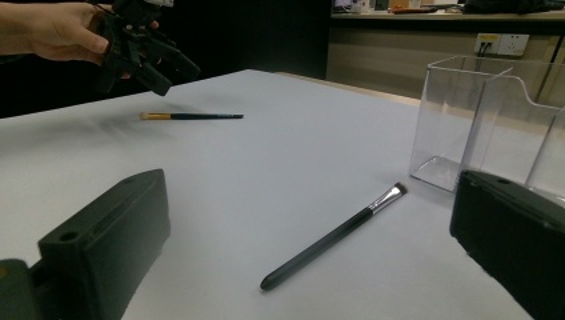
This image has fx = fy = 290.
(1) Check whether the distance from the camera to pixel (416,92) is below 100 cm.
Solution: No
(2) Tell me which of pixel (516,131) and pixel (423,138) is more distant from the lens.
Solution: Pixel (423,138)
(3) What's farther from the viewpoint: pixel (469,98) or pixel (137,151)?
Solution: Pixel (137,151)
(4) Based on this photo, what's the distance between pixel (135,202) and pixel (469,98)? (in cm)
Solution: Approximately 22.6 cm
